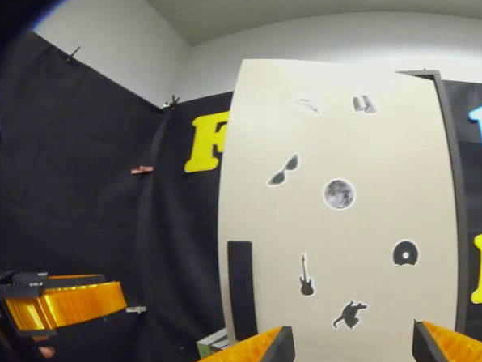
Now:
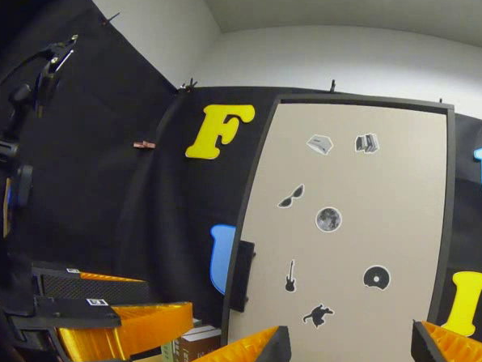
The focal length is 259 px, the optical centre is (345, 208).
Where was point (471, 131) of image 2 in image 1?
[461, 95]
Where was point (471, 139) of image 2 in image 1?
[464, 102]
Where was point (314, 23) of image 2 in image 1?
[280, 19]
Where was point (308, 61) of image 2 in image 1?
[285, 56]
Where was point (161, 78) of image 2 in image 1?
[142, 101]
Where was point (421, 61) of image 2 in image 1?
[397, 37]
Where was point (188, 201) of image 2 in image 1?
[199, 215]
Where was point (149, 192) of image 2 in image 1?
[157, 214]
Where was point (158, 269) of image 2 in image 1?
[185, 290]
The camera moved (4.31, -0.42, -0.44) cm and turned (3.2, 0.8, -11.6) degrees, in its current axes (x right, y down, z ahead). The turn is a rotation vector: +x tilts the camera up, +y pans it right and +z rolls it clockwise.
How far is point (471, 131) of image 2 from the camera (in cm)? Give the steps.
Same point in image 1: (461, 95)
Lens distortion: too large to triangulate
Depth: about 84.8 cm
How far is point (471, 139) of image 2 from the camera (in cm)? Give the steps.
Same point in image 1: (464, 102)
Lens distortion: too large to triangulate
Depth: about 83.9 cm
